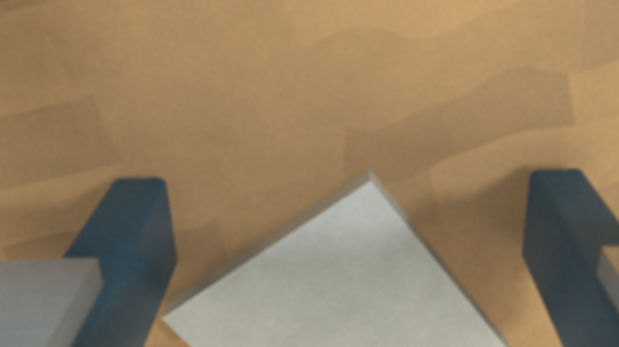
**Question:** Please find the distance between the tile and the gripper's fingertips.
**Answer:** roughly 0.027 meters

